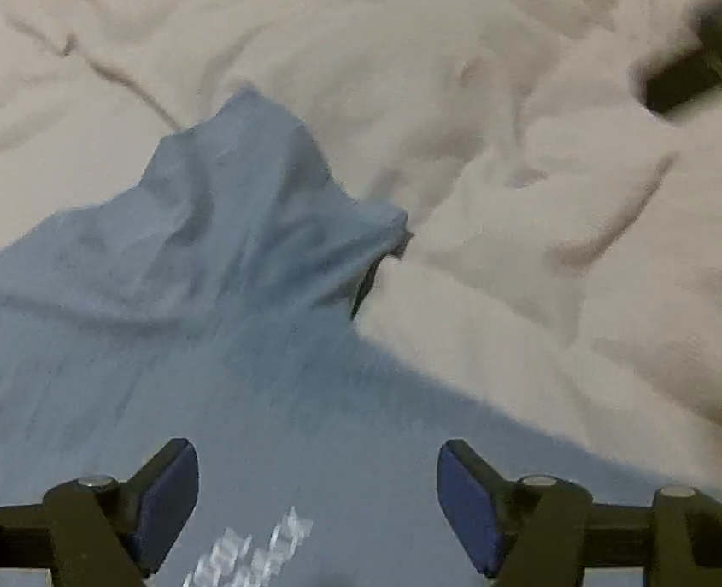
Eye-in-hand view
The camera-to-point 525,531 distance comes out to 83 mm.
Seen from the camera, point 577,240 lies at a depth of 337 mm.
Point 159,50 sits 428 mm from the camera.
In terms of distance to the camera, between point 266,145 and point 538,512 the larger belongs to point 266,145.
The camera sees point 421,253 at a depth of 349 mm.
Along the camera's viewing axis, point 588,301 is 318 mm out.
